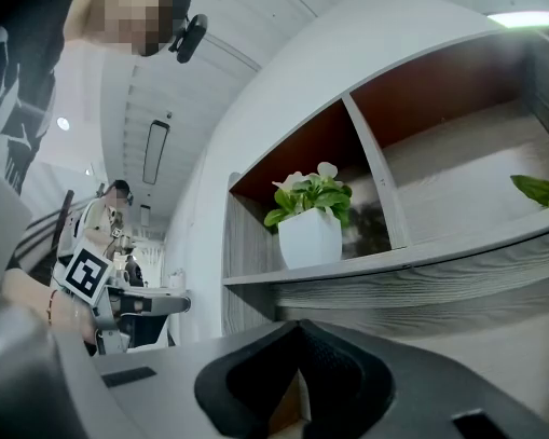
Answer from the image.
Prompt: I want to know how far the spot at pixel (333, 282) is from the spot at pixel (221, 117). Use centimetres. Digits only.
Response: 203.0

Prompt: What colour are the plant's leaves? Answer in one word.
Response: Green

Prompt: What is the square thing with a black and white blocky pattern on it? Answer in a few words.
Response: A printed fiducial marker

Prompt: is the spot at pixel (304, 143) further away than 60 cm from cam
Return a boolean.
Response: False

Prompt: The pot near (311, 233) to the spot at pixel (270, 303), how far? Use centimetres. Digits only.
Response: 24.6

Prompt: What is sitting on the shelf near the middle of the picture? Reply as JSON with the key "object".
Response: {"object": "potted plant"}

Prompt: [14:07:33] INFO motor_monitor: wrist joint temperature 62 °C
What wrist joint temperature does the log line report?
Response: The log line reports a wrist joint temperature of 62 °C.

